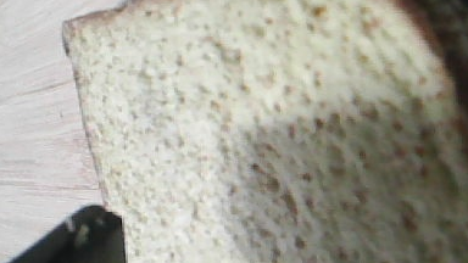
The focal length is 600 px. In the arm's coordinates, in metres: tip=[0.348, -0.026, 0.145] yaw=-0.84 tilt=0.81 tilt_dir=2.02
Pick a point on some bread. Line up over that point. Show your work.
Bread: at (305, 138)
Where the gripper would land: (330, 240)
Error right in the picture ≈ -0.006 m
Error up in the picture ≈ 0.020 m
Picture right, in the arm's axes = (cos(yaw), sin(yaw)) = (cos(-0.84), sin(-0.84)) = (0.667, -0.745)
Picture up, in the arm's axes = (-sin(yaw), cos(yaw)) = (0.745, 0.667)
Move = error right * picture right + error up * picture up = -0.006 * (0.667, -0.745) + 0.020 * (0.745, 0.667) = (0.011, 0.018) m
New position = tip + move = (0.348, -0.026) + (0.011, 0.018) = (0.359, -0.008) m
Distance to move = sqrt(0.011^2 + 0.018^2) = 0.021 m
Lined up before moving (within 0.02 m)? 0.021 >= 0.02, so no
